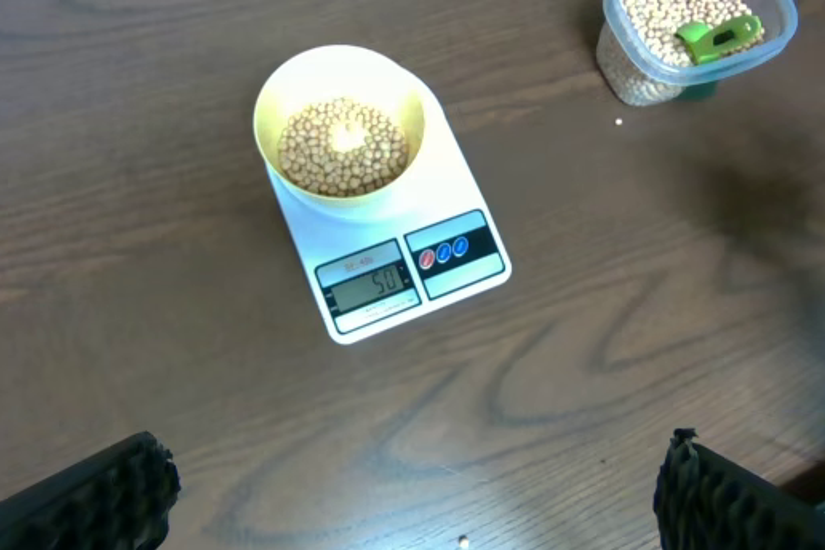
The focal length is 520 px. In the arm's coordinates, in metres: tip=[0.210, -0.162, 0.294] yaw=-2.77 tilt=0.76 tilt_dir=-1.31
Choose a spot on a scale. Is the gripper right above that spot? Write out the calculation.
Scale: pixel (402, 253)
Going straight down, the gripper lands at: (374, 452)
Gap right in the picture ≈ 0.015 m
Gap up in the picture ≈ 0.146 m
Picture right, in the arm's axes = (cos(yaw), sin(yaw)) = (cos(-2.77), sin(-2.77)) = (-0.932, -0.363)
Picture up, in the arm's axes = (-sin(yaw), cos(yaw)) = (0.363, -0.932)
Move = gap right · picture right + gap up · picture up = 0.015 · (-0.932, -0.363) + 0.146 · (0.363, -0.932) = (0.039, -0.142) m
Target = tip + move = (0.210, -0.162) + (0.039, -0.142) = (0.249, -0.304) m
Distance to move = √(0.039² + (-0.142)²) = 0.147 m
Lined up (within 0.02 m)? 0.147 ≥ 0.02, so no
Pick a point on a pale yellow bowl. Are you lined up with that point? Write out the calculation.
Pale yellow bowl: pixel (330, 72)
Going straight down, the gripper lands at: (374, 452)
Gap right in the picture ≈ -0.044 m
Gap up in the picture ≈ 0.266 m
Picture right, in the arm's axes = (cos(yaw), sin(yaw)) = (cos(-2.77), sin(-2.77)) = (-0.932, -0.363)
Picture up, in the arm's axes = (-sin(yaw), cos(yaw)) = (0.363, -0.932)
Move = gap right · picture right + gap up · picture up = -0.044 · (-0.932, -0.363) + 0.266 · (0.363, -0.932) = (0.138, -0.232) m
Target = tip + move = (0.210, -0.162) + (0.138, -0.232) = (0.348, -0.394) m
Distance to move = √(0.138² + (-0.232)²) = 0.270 m
Lined up (within 0.02 m)? 0.270 ≥ 0.02, so no
